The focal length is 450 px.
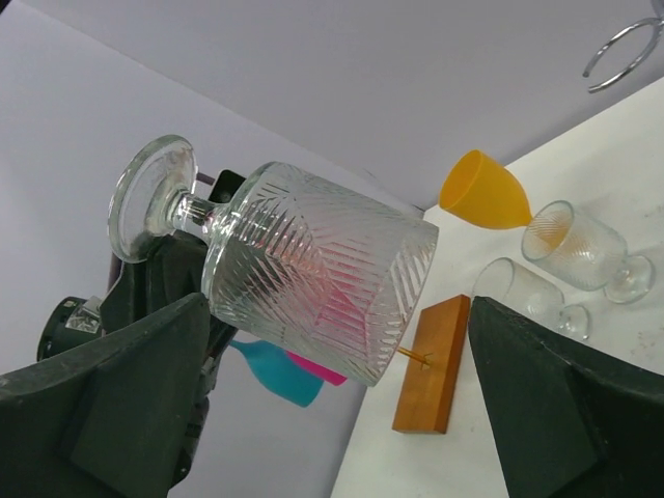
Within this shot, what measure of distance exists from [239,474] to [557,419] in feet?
2.765

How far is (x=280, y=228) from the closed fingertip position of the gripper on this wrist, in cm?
3.2

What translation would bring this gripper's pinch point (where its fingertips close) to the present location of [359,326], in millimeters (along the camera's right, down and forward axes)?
(7, 8, 2)

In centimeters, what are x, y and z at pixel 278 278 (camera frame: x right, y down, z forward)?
(-1.8, 1.0, 15.3)

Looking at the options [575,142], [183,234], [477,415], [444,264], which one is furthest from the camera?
[444,264]

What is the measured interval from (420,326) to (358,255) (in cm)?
66.3

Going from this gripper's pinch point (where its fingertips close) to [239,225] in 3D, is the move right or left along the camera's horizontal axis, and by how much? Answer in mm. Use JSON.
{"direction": "left", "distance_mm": 34}

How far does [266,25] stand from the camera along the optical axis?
72.0cm

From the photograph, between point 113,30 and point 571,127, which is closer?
point 571,127

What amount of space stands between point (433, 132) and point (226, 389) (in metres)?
0.604

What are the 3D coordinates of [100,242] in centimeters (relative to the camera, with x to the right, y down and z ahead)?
(-42.0, -1.2, 82.7)

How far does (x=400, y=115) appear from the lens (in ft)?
2.627

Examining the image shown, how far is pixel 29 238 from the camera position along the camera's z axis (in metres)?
0.792

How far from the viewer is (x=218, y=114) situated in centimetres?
95.7

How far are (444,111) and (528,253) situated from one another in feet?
1.289

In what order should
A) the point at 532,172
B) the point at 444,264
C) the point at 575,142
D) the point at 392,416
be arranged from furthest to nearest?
the point at 444,264, the point at 392,416, the point at 532,172, the point at 575,142

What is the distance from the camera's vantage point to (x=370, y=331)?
0.152 metres

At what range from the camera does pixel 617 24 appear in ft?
1.697

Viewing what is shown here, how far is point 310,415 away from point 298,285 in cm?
79.5

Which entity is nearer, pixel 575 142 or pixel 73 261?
pixel 575 142

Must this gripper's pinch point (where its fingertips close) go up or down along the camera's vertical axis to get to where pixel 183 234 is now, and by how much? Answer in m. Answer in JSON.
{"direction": "up", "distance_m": 0.024}

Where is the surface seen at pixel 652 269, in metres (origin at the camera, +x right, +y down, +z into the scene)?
(0.317, 0.020, 0.431)

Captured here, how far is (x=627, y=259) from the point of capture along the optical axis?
0.462 meters

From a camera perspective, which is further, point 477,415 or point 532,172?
point 532,172

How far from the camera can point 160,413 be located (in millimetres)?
110

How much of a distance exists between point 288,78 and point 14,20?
538 millimetres

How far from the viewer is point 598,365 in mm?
86
